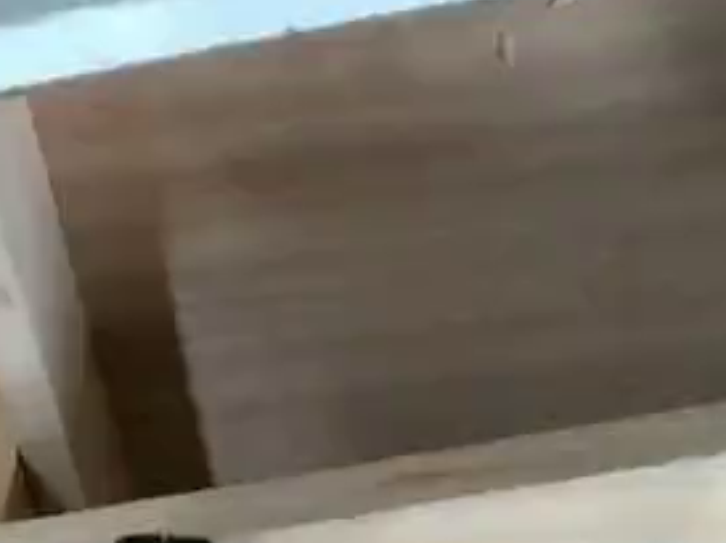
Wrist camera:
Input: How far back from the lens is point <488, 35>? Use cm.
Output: 21.3cm.
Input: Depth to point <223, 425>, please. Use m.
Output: 0.229m.
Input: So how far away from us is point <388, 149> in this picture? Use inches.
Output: 8.5in.
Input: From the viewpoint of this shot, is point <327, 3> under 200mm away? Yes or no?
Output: Yes.
